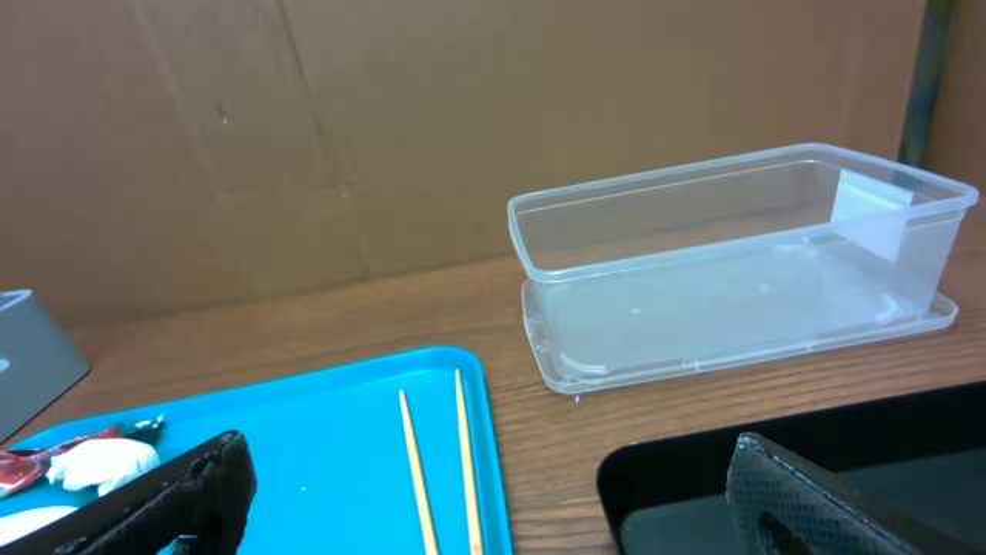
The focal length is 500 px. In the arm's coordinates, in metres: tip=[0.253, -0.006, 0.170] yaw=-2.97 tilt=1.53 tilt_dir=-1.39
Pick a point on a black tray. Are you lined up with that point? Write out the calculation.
Black tray: pixel (902, 444)
Going straight down, the gripper lands: below the picture
Error right in the picture ≈ 0.202 m
Error up in the picture ≈ 0.136 m
Picture right, in the arm's axes = (cos(yaw), sin(yaw)) = (cos(-2.97), sin(-2.97)) = (-0.985, -0.171)
Picture up, in the arm's axes = (-sin(yaw), cos(yaw)) = (0.171, -0.985)
Move = error right × picture right + error up × picture up = 0.202 × (-0.985, -0.171) + 0.136 × (0.171, -0.985) = (-0.176, -0.169) m
Goal = tip + move = (0.253, -0.006) + (-0.176, -0.169) = (0.077, -0.175) m
Length of the move = √((-0.176)² + (-0.169)²) = 0.244 m
Lined up (within 0.02 m)? 0.244 ≥ 0.02, so no
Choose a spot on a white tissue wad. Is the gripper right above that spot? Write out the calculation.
White tissue wad: pixel (103, 463)
Going straight down, the gripper lands: below the picture
Error right in the picture ≈ -0.304 m
Error up in the picture ≈ 0.180 m
Picture right, in the arm's axes = (cos(yaw), sin(yaw)) = (cos(-2.97), sin(-2.97)) = (-0.985, -0.171)
Picture up, in the arm's axes = (-sin(yaw), cos(yaw)) = (0.171, -0.985)
Move = error right × picture right + error up × picture up = -0.304 × (-0.985, -0.171) + 0.180 × (0.171, -0.985) = (0.330, -0.125) m
Goal = tip + move = (0.253, -0.006) + (0.330, -0.125) = (0.583, -0.131) m
Length of the move = √(0.330² + (-0.125)²) = 0.353 m
Lined up (within 0.02 m)? 0.353 ≥ 0.02, so no
